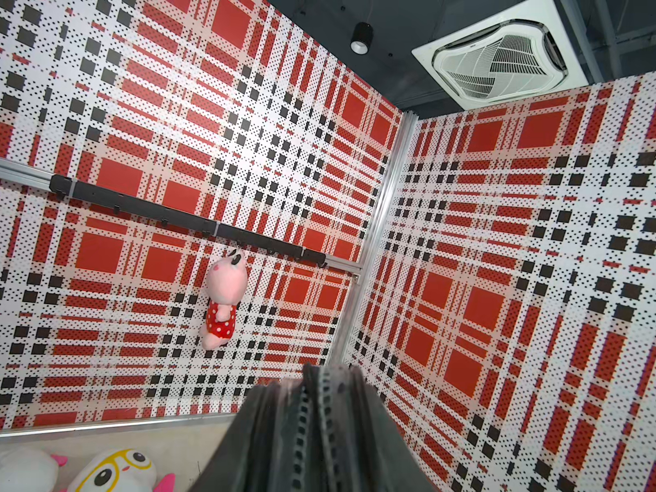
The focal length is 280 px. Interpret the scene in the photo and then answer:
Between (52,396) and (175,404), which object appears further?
(175,404)

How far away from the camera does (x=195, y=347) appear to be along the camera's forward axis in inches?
27.17

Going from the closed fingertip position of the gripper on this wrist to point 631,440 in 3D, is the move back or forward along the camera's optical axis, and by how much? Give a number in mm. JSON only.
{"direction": "forward", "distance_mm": 338}

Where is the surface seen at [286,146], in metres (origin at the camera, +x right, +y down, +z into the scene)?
(-0.107, -0.237, 0.698)

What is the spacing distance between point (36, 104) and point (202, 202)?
11.93 inches

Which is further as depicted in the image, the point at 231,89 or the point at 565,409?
the point at 231,89

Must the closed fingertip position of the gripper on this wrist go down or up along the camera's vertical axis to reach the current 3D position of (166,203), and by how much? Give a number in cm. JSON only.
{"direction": "up", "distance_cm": 13.6}

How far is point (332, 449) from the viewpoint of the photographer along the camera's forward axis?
66 millimetres

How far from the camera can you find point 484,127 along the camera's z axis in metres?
0.714

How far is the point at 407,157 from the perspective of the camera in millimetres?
891

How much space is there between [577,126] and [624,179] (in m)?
0.132

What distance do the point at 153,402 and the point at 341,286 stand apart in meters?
0.585

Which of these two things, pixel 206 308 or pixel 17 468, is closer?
pixel 17 468

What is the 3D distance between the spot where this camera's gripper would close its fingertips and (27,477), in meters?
0.556

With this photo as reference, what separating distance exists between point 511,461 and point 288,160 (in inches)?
29.36

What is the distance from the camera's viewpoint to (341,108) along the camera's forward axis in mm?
767

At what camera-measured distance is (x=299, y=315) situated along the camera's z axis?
0.841 m

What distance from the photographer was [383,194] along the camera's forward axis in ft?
2.946

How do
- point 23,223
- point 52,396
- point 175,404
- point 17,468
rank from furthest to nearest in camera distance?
point 175,404, point 52,396, point 23,223, point 17,468

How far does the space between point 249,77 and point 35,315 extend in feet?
2.064

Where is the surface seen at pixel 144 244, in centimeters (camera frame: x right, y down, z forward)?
(-39.7, -0.3, 57.0)

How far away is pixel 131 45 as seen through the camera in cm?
48.6

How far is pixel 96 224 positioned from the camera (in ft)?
1.689

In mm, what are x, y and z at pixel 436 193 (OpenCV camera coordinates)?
(295, -136, 781)

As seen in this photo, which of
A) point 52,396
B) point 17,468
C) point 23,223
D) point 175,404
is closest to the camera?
point 17,468

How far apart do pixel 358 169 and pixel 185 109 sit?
1.587 ft

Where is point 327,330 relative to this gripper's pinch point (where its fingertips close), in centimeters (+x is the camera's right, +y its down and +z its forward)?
(0.3, 20.8, 81.5)
